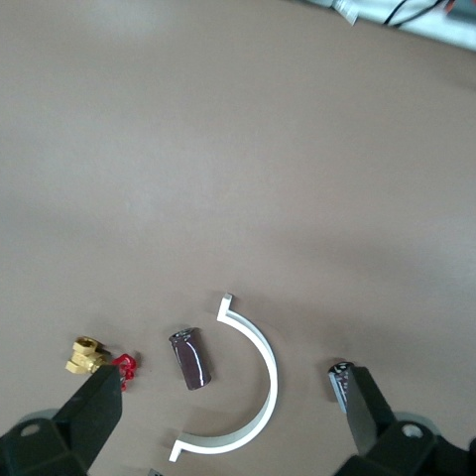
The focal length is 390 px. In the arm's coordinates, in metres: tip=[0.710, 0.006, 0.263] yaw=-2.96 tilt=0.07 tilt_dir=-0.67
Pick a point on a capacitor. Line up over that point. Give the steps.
Capacitor: pixel (188, 358)
Where the gripper would land: (260, 288)
Error right in the picture ~ -0.079 m
Error up in the picture ~ -0.072 m
Picture right, in the arm's axes = (cos(yaw), sin(yaw)) = (cos(-2.96), sin(-2.96)) = (-0.984, -0.181)
Picture up, in the arm's axes = (-sin(yaw), cos(yaw)) = (0.181, -0.984)
Move = error right * picture right + error up * picture up = -0.079 * (-0.984, -0.181) + (-0.072) * (0.181, -0.984) = (0.065, 0.085) m
Target = tip + move = (0.710, 0.006) + (0.065, 0.085) = (0.775, 0.091) m
Length of the move = sqrt(0.065**2 + 0.085**2) = 0.107 m
Lined up already (within 0.02 m)? 0.107 >= 0.02, so no
